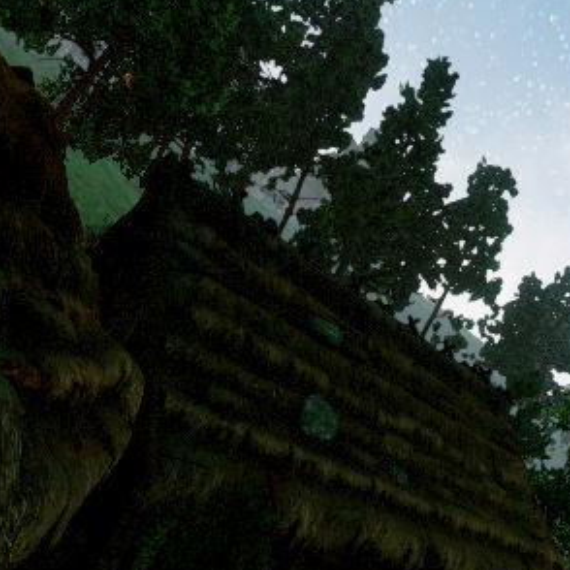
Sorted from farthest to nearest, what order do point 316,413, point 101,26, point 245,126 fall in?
point 245,126 > point 101,26 > point 316,413

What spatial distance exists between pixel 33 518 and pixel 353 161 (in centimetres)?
4909

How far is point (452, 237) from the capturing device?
205 ft

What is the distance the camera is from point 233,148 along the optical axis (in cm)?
4180

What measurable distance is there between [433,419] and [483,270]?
157ft

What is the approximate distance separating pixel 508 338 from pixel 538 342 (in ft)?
35.9

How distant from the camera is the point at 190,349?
985cm

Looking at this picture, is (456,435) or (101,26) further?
(101,26)

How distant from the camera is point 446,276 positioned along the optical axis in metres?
61.1

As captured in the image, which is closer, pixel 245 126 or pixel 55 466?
pixel 55 466

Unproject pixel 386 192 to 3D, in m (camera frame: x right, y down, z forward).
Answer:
(9.15, -7.95, 53.72)

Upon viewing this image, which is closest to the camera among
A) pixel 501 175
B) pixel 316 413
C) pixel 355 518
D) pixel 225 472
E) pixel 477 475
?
pixel 225 472

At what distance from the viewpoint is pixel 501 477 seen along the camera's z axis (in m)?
15.4

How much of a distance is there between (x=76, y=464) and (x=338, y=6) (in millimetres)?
61911

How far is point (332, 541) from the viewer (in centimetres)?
1006

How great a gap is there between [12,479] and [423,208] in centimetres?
5915

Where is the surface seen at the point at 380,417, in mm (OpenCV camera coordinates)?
(2042, 2765, 12607)

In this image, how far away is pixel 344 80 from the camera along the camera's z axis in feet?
168

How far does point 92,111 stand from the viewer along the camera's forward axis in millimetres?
38765

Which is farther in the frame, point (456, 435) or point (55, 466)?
point (456, 435)

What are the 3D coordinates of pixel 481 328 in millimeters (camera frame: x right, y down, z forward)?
(22531, 4955, 67416)

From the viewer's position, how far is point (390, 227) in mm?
52764

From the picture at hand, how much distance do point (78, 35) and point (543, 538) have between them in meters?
30.9
